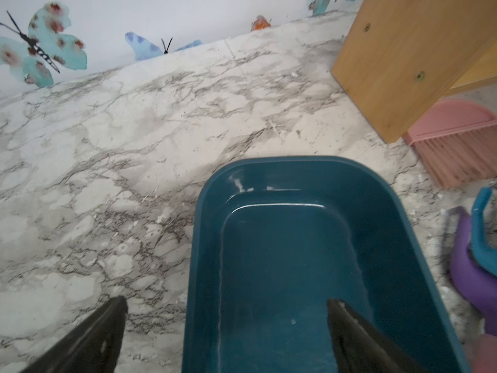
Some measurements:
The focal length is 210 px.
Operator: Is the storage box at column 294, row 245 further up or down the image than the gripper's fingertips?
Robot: Up.
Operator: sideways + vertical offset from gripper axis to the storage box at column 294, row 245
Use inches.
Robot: 2.8in right, 2.2in down.
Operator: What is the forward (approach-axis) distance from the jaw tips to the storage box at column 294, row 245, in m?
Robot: About 0.105m.
